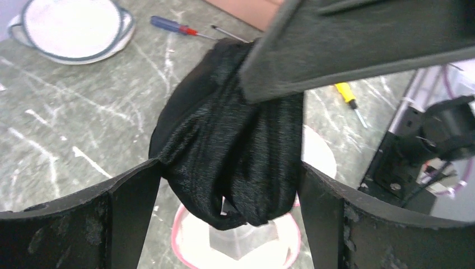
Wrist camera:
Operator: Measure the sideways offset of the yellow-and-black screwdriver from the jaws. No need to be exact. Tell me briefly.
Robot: Roughly 0.23 m to the right for the yellow-and-black screwdriver.
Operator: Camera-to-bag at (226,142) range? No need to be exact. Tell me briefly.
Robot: Approximately 0.10 m.
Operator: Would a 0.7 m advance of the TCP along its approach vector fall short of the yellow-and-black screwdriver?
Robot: No.
